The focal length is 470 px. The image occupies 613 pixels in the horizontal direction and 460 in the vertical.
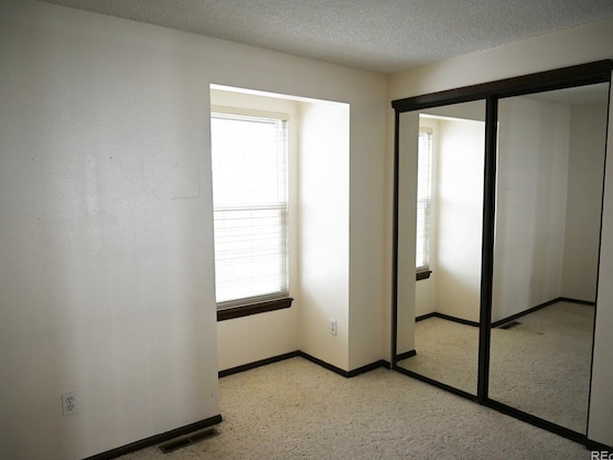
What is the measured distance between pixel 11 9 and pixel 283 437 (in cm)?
265

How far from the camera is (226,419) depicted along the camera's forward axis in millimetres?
3029

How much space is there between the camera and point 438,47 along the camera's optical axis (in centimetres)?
296

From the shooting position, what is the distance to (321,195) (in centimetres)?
375

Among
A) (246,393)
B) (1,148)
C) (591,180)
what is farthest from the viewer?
(246,393)

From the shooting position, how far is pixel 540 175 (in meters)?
2.94

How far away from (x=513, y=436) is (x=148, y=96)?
2888 mm

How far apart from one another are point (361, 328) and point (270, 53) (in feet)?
7.04

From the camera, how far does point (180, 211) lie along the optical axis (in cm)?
274

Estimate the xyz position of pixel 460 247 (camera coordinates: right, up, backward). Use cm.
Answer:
(111, -13, -338)

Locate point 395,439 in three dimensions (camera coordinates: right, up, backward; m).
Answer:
(0.53, -1.24, -2.78)

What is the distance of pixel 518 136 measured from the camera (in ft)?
9.87

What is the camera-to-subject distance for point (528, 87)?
284 cm

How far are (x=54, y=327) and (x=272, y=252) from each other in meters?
1.84

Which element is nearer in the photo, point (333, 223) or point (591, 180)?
point (591, 180)

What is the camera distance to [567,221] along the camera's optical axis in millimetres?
2801

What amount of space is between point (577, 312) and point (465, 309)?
2.53ft

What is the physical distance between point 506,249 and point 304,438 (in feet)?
5.84

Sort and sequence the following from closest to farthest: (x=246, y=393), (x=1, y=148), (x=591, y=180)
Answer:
1. (x=1, y=148)
2. (x=591, y=180)
3. (x=246, y=393)

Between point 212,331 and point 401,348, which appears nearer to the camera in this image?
point 212,331

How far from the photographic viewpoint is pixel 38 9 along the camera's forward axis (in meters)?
2.24

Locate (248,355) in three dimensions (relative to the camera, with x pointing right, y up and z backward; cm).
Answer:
(-47, -102, -382)
